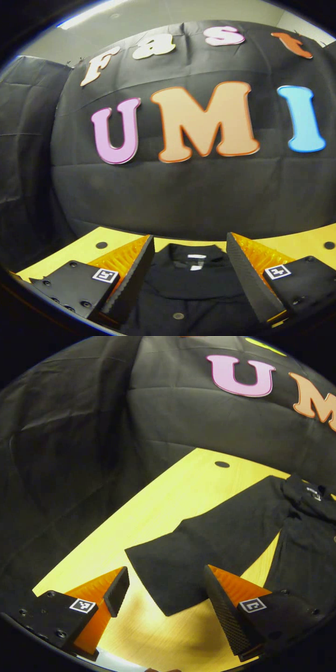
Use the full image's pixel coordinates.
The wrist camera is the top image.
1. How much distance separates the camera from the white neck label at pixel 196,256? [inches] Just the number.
14.3
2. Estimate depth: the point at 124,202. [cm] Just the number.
61.4
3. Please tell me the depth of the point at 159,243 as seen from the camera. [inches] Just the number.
19.8
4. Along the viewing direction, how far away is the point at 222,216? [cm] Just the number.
48.4
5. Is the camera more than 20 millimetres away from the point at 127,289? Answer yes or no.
yes
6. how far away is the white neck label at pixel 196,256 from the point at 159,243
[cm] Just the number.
18.1
